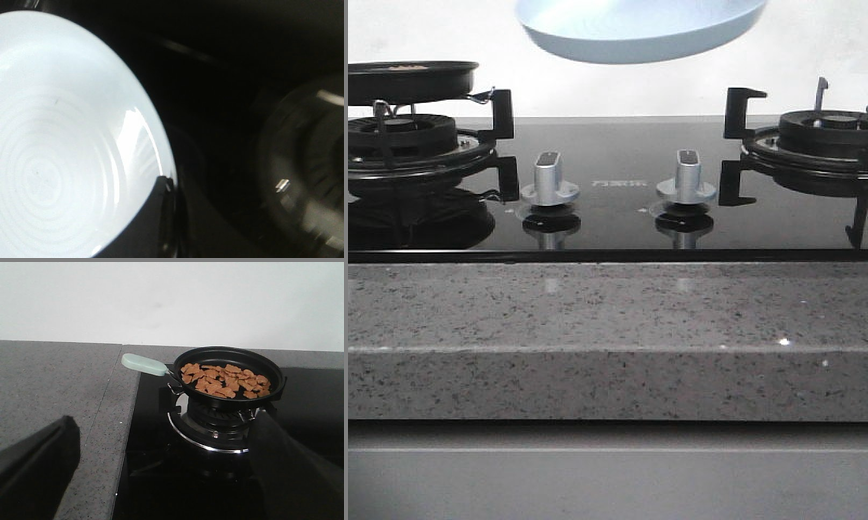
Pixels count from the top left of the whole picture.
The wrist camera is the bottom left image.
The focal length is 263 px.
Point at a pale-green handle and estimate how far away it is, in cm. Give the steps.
Position in the image: (144, 364)
Edges: (121, 358), (168, 371)
Size in the image = √((168 − 121)² + (371 − 358)²) = 49 px
Real size ≈ 6.7 cm
Distance = focal length × real size ÷ size in the image = 263 × 6.7 ÷ 49 = 36.0 cm
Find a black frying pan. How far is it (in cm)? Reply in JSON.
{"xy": [231, 375], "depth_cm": 40.9}
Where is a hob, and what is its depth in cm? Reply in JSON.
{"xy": [156, 461], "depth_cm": 35.9}
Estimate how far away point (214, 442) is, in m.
0.37
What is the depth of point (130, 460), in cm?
35.8
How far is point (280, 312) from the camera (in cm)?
63.2
